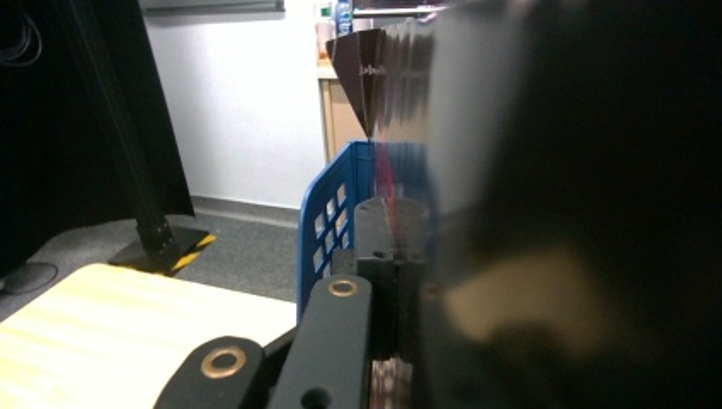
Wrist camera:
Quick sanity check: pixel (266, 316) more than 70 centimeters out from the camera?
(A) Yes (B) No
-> (B)
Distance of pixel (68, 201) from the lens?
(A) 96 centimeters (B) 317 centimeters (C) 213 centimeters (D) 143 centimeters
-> (D)
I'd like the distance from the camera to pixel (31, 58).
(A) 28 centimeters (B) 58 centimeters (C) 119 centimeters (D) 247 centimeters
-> (C)
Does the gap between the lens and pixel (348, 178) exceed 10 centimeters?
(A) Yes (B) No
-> (A)
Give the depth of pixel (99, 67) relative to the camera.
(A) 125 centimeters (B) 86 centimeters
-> (A)
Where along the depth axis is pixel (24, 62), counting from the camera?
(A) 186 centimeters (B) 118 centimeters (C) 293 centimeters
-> (B)
